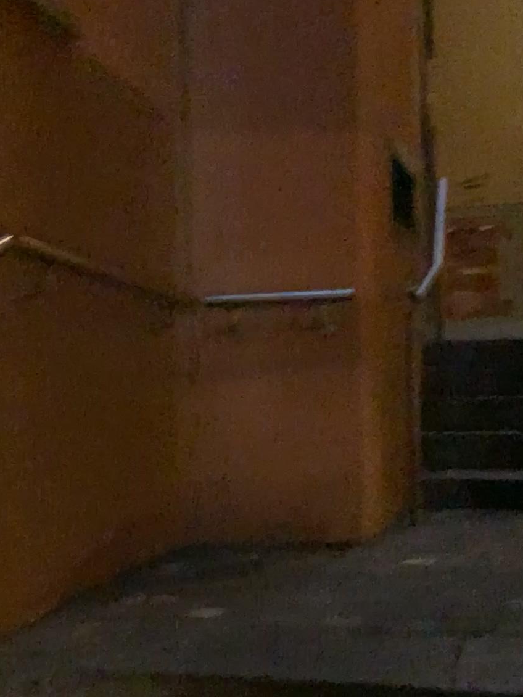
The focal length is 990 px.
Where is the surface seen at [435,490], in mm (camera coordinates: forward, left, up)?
(3963, -705, -575)

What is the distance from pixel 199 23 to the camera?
3.41 meters

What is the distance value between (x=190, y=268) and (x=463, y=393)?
1891 millimetres

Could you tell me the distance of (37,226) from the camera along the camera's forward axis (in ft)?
7.99

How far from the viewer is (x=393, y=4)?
343 cm

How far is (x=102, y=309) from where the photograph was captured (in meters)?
2.74

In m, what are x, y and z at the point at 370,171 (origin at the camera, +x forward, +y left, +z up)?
(3.30, -0.36, 0.58)

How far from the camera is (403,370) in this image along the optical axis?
346 cm

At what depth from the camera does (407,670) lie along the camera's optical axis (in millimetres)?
1866

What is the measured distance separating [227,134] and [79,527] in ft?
4.90

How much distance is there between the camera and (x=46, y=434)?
2413mm

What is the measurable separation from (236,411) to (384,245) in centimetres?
75

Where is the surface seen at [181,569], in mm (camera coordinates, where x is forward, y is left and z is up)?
(2819, 233, -637)

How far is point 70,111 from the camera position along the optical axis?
103 inches

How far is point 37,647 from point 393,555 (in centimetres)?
122

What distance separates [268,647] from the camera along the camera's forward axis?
2027 mm
